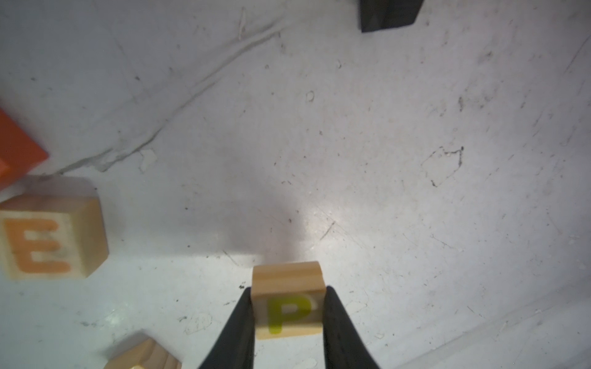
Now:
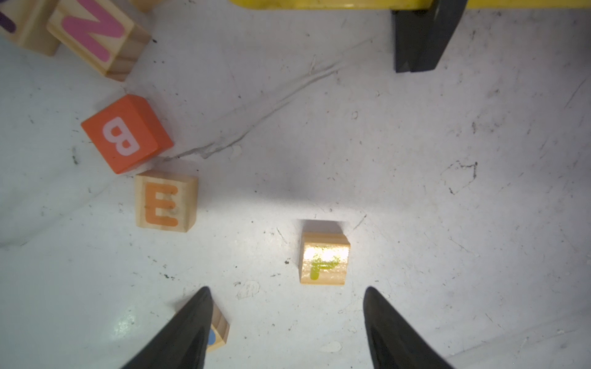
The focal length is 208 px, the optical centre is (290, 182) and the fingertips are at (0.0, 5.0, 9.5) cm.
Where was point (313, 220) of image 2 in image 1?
[269, 235]
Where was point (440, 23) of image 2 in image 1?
out of view
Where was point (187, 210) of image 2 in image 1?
[82, 248]
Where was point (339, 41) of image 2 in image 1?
out of view
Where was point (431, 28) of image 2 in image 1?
out of view
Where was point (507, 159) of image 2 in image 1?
[497, 140]
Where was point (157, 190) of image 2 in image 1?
[25, 228]
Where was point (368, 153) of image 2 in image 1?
[332, 146]
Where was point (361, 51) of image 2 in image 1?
[312, 1]
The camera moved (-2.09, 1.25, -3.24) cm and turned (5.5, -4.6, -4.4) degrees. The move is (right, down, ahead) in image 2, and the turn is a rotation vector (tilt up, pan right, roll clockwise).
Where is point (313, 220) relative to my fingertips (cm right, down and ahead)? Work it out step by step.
Match in image 1: (269, 235)
Lens distortion: small
Without the rotation = (269, 235) rotated by (-5.5, 4.6, 4.4) degrees = (281, 255)
Shift in y = 255 - 220 = 35 px
Pixels from centre = 255 - 182 = 73 px
Depth = (focal length × move down - pixels from centre × move ahead) / shift = (208 × 1.25 - 73 × (-3.24)) / 35 = (260 - (-236.52)) / 35 = 496.52 / 35 = 14.2 cm
Right of the camera = (x - centre x) × depth / focal length = (313 - 290) × 14.2 / 208 = 1.6 cm
Down from the camera = (y - centre y) × depth / focal length = (220 - 182) × 14.2 / 208 = 2.6 cm
Offset = (right, down, depth) - fingertips = (1.6, 2.6, 14.2) - (0.0, 5.0, 9.5) = (1.6, -2.4, 4.7) cm
If I closed now, would that point be between the fingertips? no
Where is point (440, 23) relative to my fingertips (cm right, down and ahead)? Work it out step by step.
Match in image 1: out of view, so can't triangulate
Depth by eye ≈ 8.9 cm
Right of the camera ≈ 6.4 cm
Down from the camera ≈ -6.4 cm
Offset = (right, down, depth) - fingertips = (6.4, -6.4, 8.9) - (0.0, 5.0, 9.5) = (6.4, -11.4, -0.6) cm
If I closed now, would that point be between the fingertips? no
